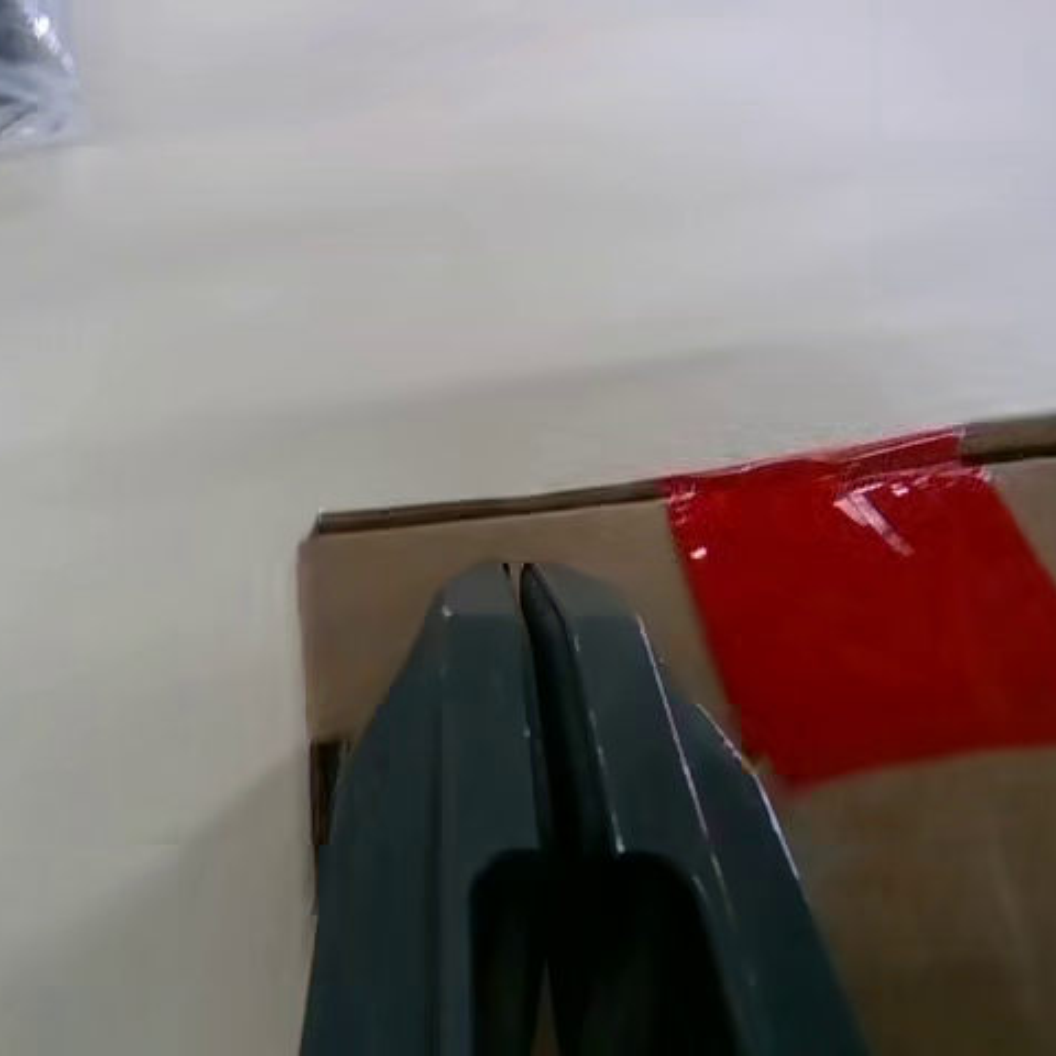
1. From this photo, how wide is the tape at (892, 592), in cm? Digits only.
4.2
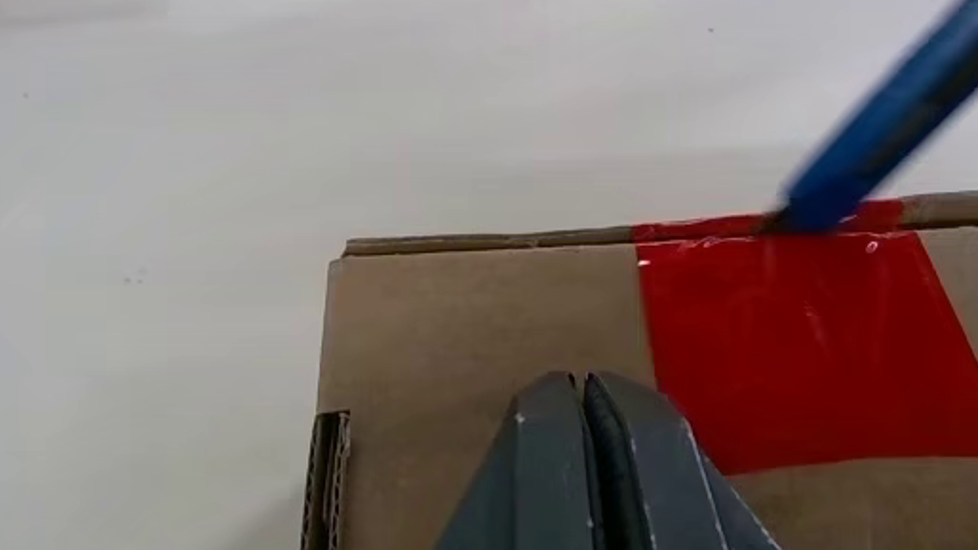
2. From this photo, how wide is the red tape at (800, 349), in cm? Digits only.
4.7
